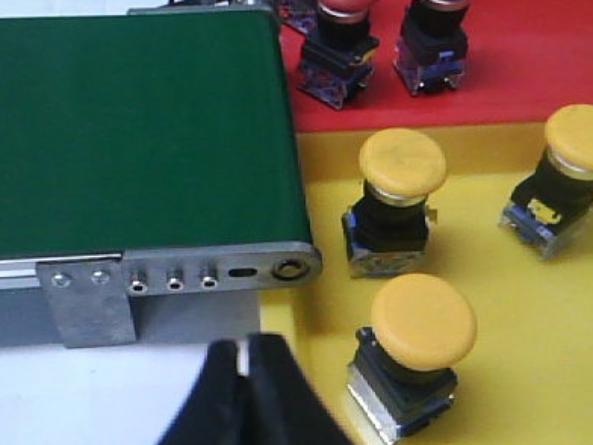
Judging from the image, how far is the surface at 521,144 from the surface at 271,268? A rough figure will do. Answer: Straight line: 18 centimeters.
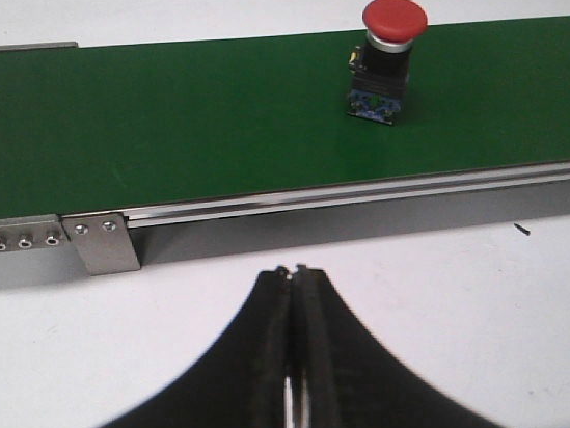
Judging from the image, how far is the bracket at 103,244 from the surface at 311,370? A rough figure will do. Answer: Straight line: 28 centimeters.
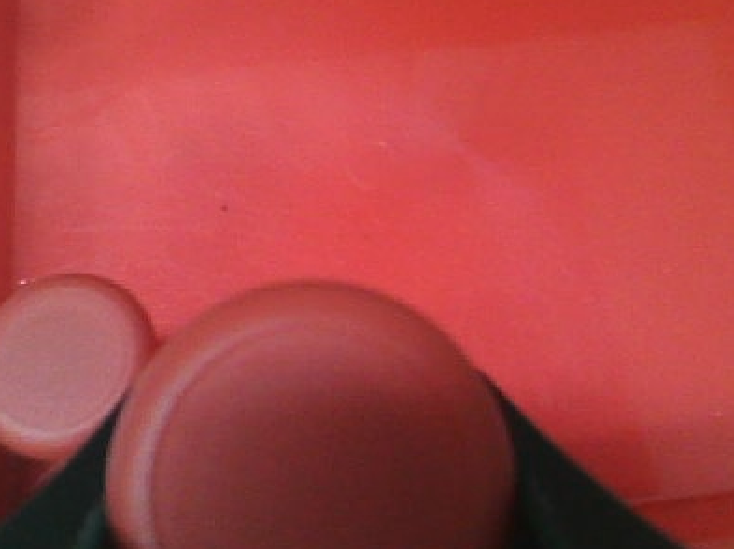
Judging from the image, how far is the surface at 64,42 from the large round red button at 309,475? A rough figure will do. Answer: Straight line: 27 centimeters.
